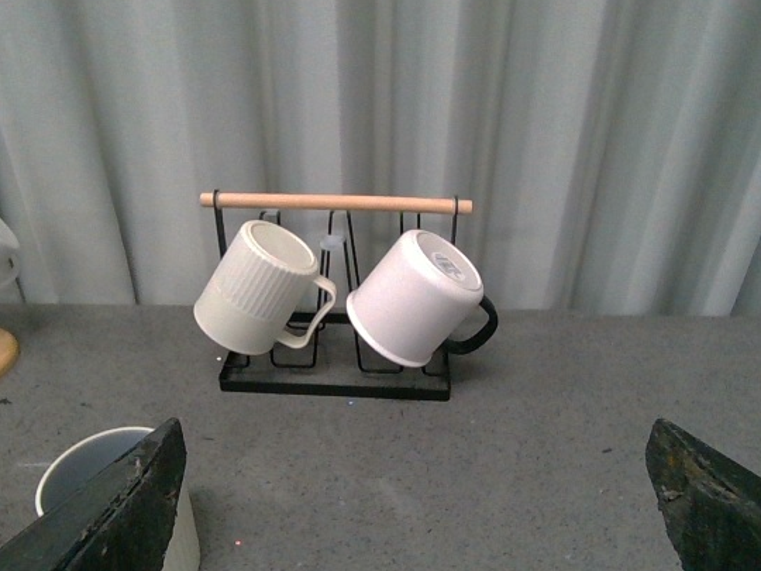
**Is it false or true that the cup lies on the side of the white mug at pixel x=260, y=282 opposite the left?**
true

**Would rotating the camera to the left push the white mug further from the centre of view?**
no

